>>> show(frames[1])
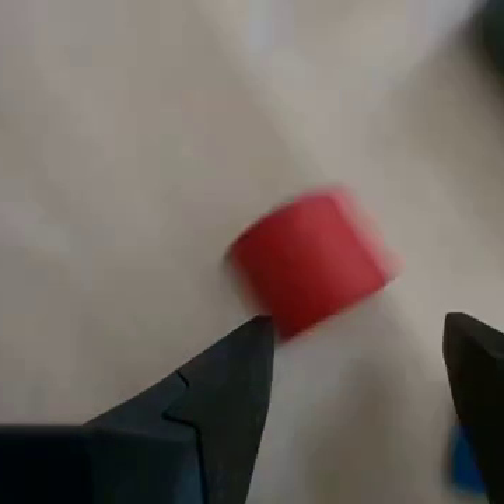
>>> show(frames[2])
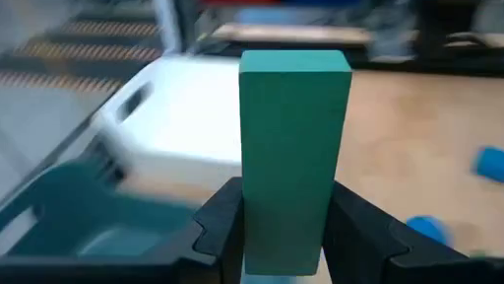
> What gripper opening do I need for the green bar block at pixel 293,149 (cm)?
2.4 cm.
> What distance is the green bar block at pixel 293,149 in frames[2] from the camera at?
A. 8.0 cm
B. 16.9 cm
A.
